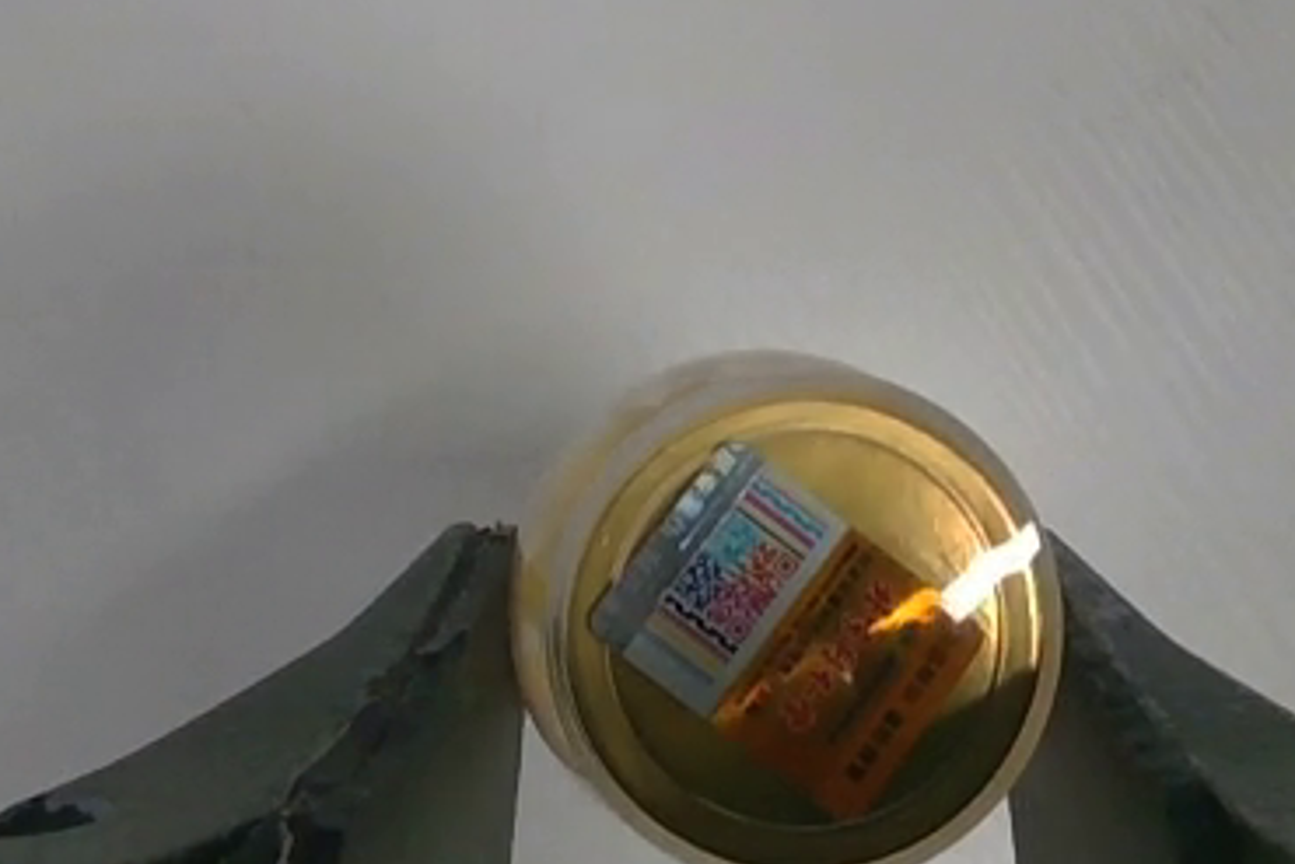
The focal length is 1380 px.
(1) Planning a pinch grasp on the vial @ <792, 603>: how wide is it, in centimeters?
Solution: About 4.1 cm.
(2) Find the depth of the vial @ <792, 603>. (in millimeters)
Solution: About 99 mm.
